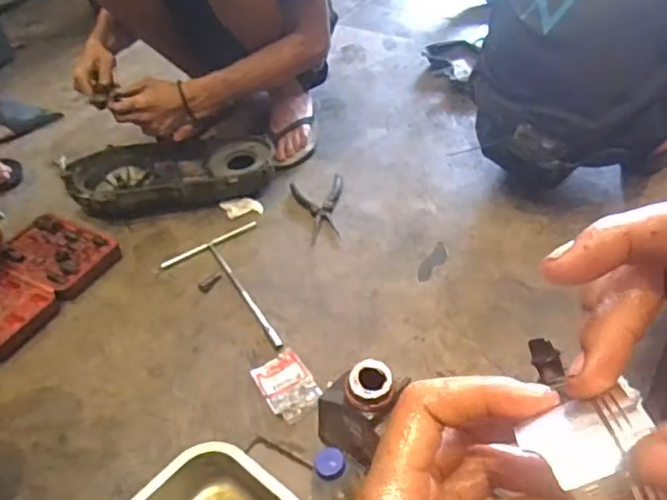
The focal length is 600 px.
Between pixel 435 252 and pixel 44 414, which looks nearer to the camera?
pixel 44 414

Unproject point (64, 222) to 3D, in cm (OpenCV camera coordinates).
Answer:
(-54.5, -5.2, 126.1)

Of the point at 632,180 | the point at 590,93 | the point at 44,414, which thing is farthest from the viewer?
the point at 632,180

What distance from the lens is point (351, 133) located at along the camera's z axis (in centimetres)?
142.1

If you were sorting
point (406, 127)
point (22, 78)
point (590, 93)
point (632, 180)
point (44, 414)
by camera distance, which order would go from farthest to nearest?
1. point (22, 78)
2. point (406, 127)
3. point (632, 180)
4. point (590, 93)
5. point (44, 414)

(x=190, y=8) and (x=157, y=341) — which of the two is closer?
(x=157, y=341)

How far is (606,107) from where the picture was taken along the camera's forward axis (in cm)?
106.7

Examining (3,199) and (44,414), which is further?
(3,199)

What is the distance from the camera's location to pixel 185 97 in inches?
47.27

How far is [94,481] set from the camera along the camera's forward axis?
853 mm

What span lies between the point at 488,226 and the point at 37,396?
2.725ft

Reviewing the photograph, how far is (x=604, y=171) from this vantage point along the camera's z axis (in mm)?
1202

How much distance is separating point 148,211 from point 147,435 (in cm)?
55.5

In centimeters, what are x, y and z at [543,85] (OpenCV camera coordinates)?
(37.0, -28.6, 104.8)

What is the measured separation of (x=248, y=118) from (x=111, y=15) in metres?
0.39

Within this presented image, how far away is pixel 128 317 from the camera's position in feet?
3.56

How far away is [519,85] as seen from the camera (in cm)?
105.7

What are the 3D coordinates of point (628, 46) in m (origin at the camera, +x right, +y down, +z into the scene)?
(0.507, -0.348, 1.020)

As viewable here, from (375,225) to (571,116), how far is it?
410 millimetres

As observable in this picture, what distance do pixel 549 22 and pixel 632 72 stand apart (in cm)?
18.9

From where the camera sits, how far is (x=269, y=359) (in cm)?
96.3

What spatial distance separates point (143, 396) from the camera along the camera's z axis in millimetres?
964

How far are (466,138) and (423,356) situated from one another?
0.63m
